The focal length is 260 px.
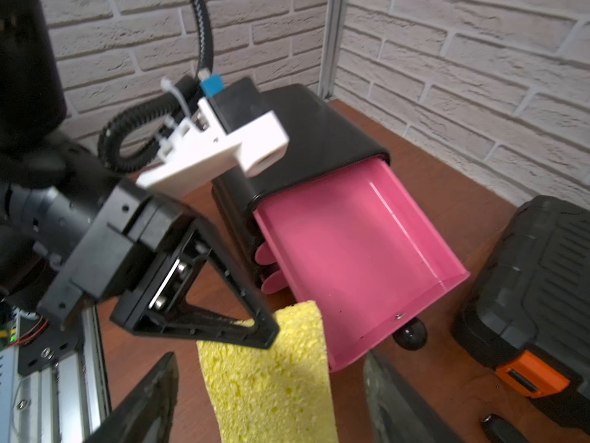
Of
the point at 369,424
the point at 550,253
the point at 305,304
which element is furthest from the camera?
the point at 550,253

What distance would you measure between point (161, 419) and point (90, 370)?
1.075 feet

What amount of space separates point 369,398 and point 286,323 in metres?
0.072

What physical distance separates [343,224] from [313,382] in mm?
175

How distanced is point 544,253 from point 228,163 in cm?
41.0

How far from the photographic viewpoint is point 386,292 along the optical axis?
0.277 m

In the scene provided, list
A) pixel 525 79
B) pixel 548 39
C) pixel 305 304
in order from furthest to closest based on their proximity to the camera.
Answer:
1. pixel 525 79
2. pixel 548 39
3. pixel 305 304

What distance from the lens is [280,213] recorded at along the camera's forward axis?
0.951 feet

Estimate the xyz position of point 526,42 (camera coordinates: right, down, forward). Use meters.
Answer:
(0.378, -0.275, 0.459)

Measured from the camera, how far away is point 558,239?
14.51 inches

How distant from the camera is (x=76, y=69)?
44.3 centimetres

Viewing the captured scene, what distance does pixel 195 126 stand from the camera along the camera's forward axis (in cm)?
14.2

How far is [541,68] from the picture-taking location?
1.497 feet

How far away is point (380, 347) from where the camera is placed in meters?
0.342

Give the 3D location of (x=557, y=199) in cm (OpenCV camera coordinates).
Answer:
(38.6, -3.0, 41.9)

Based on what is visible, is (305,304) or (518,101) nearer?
(305,304)

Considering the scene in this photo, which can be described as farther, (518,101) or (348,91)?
(348,91)

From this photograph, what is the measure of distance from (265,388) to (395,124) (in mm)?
708

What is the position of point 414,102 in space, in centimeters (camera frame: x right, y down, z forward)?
(28.5, -26.9, 65.1)

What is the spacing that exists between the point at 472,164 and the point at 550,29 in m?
0.226

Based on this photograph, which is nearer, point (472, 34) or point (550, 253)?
point (550, 253)

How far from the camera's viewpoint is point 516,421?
1.006ft

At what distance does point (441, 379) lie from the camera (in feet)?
1.067
